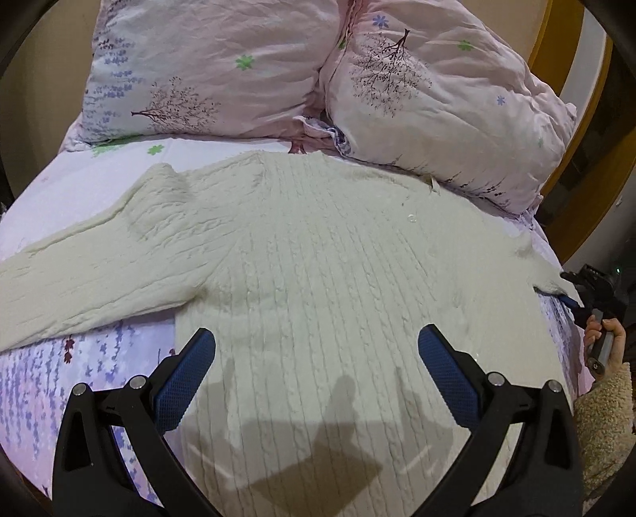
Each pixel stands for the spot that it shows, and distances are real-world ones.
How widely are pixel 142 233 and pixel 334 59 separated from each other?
34.7 cm

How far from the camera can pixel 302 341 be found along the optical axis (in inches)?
6.07

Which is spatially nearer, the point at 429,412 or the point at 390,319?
the point at 429,412

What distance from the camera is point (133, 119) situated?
239 mm

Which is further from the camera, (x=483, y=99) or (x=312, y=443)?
(x=483, y=99)

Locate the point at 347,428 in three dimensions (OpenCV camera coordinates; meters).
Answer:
(0.018, 0.104, 0.123)

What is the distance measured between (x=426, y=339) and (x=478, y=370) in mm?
35

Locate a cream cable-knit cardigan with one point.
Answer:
(326,271)

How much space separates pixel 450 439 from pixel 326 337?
0.128m

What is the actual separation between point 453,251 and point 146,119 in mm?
454

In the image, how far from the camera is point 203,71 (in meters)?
0.220

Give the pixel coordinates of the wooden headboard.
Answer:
(554, 49)

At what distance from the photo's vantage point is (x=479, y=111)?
0.879ft

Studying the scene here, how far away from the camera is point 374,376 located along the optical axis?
14.9cm

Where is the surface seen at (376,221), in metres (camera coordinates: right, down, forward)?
(0.065, -0.040, 0.262)

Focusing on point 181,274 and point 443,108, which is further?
point 443,108

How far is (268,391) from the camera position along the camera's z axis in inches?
5.04

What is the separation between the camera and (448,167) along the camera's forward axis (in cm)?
34.6

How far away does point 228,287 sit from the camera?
0.521 feet

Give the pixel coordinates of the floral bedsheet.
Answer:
[60, 382]
